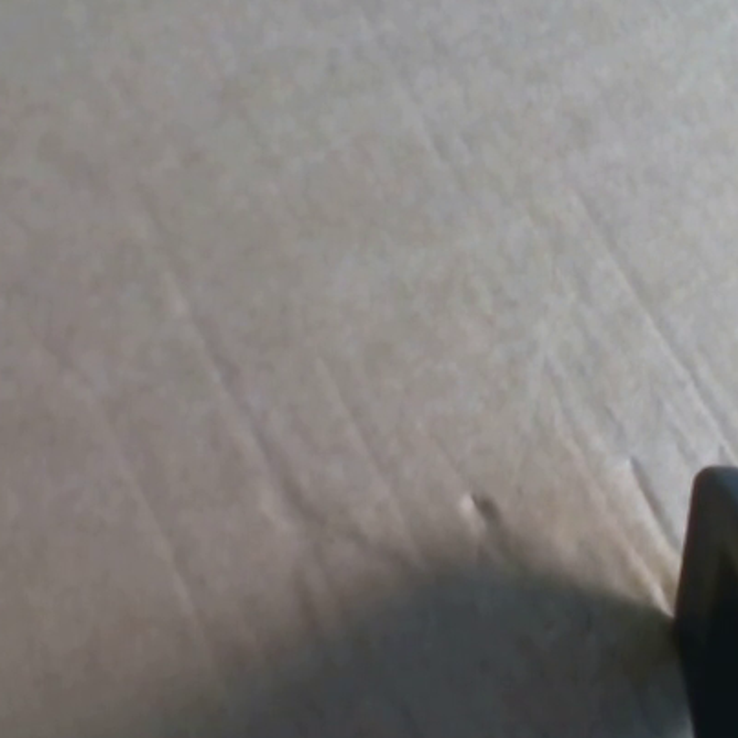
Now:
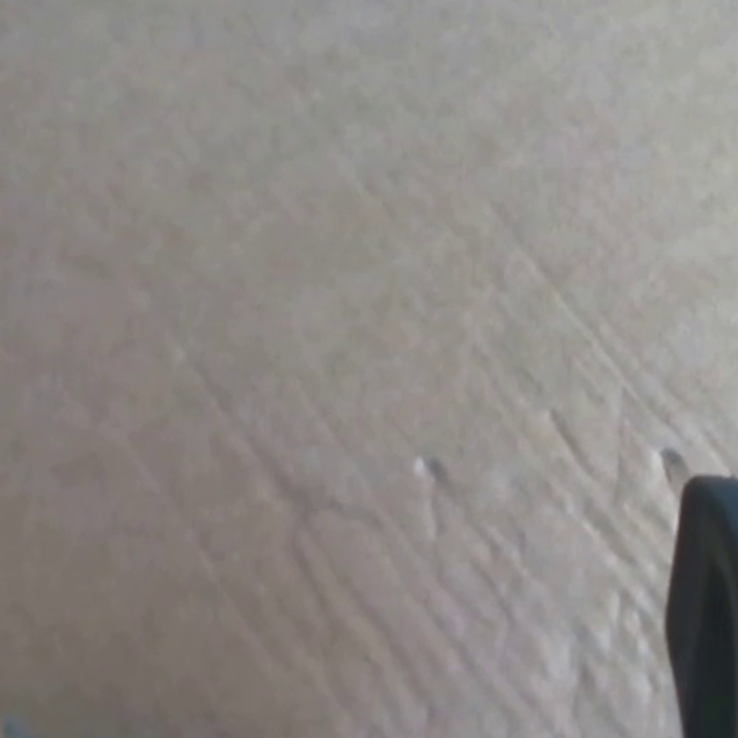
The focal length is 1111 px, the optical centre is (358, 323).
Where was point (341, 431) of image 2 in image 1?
[374, 441]
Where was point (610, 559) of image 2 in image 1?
hidden
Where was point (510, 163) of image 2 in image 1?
[607, 152]
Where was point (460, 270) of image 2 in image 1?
[538, 266]
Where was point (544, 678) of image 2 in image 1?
out of view
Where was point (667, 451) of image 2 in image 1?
out of view
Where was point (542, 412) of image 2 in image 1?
[623, 460]
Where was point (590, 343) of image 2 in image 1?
[685, 384]
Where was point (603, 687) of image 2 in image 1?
out of view
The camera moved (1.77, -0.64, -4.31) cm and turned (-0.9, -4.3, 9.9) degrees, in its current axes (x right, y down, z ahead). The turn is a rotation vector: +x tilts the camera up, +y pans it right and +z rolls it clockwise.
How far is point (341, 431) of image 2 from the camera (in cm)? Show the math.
Same point in image 1: (374, 441)
Lens distortion: small
Without the rotation = (374, 441) rotated by (0.9, 4.3, -9.9) degrees = (476, 412)
Disparity in x = 476 - 341 = 135 px
Pixels from centre = 476 - 358 = 118 px
Depth = (focal length * move right - pixels from centre * move ahead) / disparity = (1111 * 1.77 - 118 * (-4.31)) / 135 = (1966.47 - (-508.58)) / 135 = 2475.05 / 135 = 18.3 cm
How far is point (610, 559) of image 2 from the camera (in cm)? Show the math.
Same point in image 1: hidden, so can't triangulate
Depth by eye: about 18.0 cm
